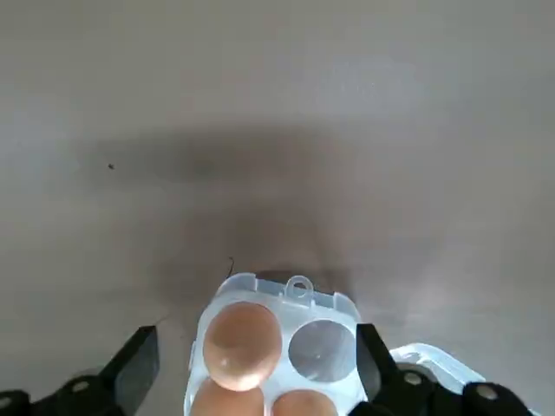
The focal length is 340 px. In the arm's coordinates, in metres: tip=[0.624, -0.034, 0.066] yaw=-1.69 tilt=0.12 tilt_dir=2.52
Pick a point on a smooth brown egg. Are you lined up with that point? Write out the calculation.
Smooth brown egg: at (297, 402)
Spot straight below the gripper: (267, 293)
Offset right in the image ≈ 0.018 m
Offset up in the image ≈ -0.064 m
Image right, in the arm's axes = (cos(yaw), sin(yaw)) = (cos(-1.69), sin(-1.69)) = (-0.119, -0.993)
Image up, in the arm's axes = (-sin(yaw), cos(yaw)) = (0.993, -0.119)
Move = offset right × image right + offset up × image up = 0.018 × (-0.119, -0.993) + (-0.064) × (0.993, -0.119) = (-0.066, -0.010) m
New position = tip + move = (0.624, -0.034) + (-0.066, -0.010) = (0.558, -0.044) m
Distance to move = √((-0.066)² + (-0.010)²) = 0.067 m
Lined up (within 0.02 m)? 0.067 ≥ 0.02, so no
